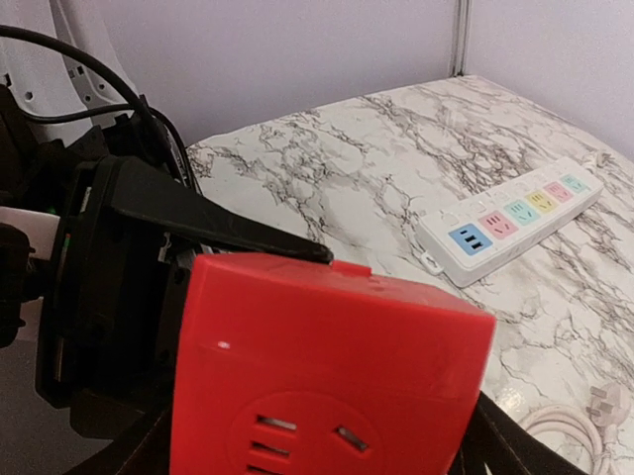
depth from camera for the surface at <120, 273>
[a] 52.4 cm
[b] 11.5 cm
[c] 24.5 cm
[b]
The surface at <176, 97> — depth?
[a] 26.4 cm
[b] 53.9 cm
[b]
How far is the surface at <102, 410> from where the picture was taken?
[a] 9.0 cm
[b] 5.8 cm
[a]
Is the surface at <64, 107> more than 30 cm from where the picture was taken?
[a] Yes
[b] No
[b]
